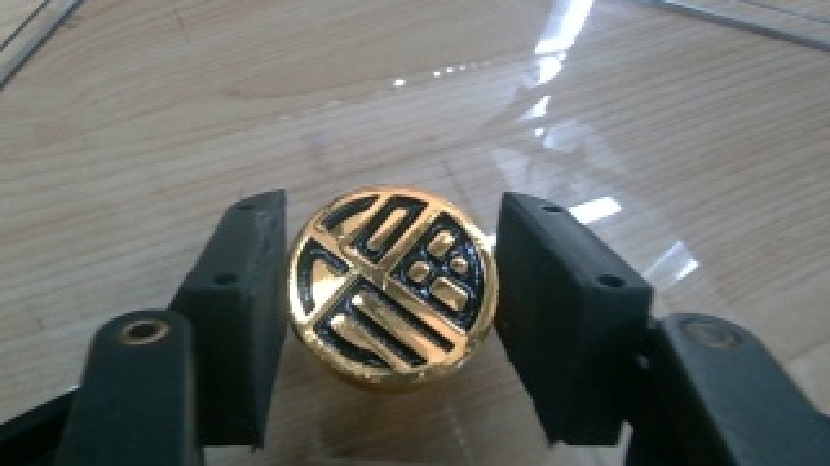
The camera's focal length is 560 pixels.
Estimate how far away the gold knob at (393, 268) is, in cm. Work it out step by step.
Actual span ≈ 3.0 cm
Edges: (393, 190), (393, 384)
Apparent span = 384 − 190 = 194 px
Depth = focal length × actual span ÷ apparent span = 560 × 3.0 ÷ 194 = 8.7 cm
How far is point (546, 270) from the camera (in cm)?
8.0
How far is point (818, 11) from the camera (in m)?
0.155
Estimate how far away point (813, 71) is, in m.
0.145
